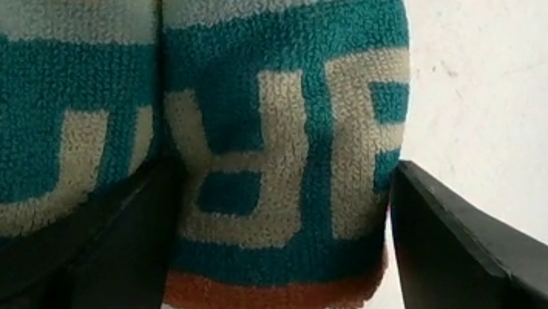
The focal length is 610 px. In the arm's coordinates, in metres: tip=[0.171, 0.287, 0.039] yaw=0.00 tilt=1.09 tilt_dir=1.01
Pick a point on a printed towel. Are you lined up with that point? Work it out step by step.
Printed towel: pixel (277, 79)
Spot straight below the gripper: (283, 177)
Error right in the image ≈ -0.024 m
Error up in the image ≈ 0.024 m
Image right, in the arm's axes = (cos(yaw), sin(yaw)) = (cos(0.00), sin(0.00)) = (1.000, 0.000)
Image up, in the arm's axes = (-sin(yaw), cos(yaw)) = (0.000, 1.000)
Move = error right · image right + error up · image up = -0.024 · (1.000, 0.000) + 0.024 · (0.000, 1.000) = (-0.024, 0.024) m
Target = tip + move = (0.171, 0.287) + (-0.024, 0.024) = (0.147, 0.311) m
Distance to move = √((-0.024)² + 0.024²) = 0.034 m
Lined up (within 0.02 m)? 0.034 ≥ 0.02, so no
